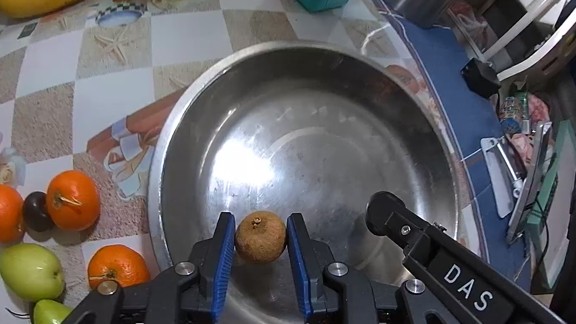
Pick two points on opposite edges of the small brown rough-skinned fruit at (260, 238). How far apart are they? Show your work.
Physical span ~ 2.5 cm
Opposite edges: (260, 210), (260, 264)
Span in pixels = 264 - 210 = 54 px
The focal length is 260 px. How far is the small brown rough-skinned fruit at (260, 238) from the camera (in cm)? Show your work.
Depth = focal length * physical span / span in pixels = 260 * 2.5 / 54 = 12.0 cm
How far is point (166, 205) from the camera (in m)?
0.130
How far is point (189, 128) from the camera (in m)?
0.151
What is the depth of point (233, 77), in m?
0.169
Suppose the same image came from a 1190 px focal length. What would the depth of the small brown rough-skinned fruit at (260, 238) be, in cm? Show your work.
Depth = focal length * physical span / span in pixels = 1190 * 2.5 / 54 = 55.1 cm
